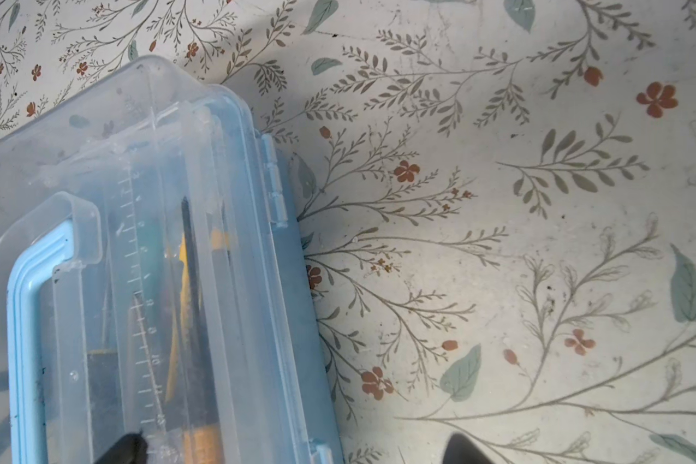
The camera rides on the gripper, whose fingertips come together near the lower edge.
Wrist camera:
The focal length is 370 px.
If you want to line up with the blue handle, is it a left or a right move?
left
How much approach distance remains between the fingertips and the blue handle in mm?
93
What's the gripper-frame vertical offset between the gripper's line and the blue handle in mm?
up 7
